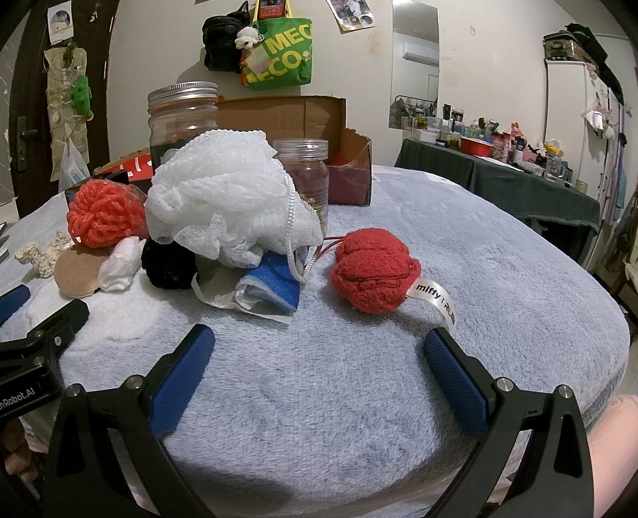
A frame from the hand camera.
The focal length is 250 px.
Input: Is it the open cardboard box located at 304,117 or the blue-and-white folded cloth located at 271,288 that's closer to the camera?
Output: Going with the blue-and-white folded cloth.
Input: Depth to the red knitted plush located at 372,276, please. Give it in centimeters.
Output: That's 11.2 cm.
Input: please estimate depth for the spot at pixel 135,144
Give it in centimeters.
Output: About 114.2 cm.
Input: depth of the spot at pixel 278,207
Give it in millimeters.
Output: Approximately 105 mm.
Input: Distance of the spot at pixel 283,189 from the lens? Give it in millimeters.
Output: About 106 mm from the camera.
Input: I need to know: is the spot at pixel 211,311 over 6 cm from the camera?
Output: Yes
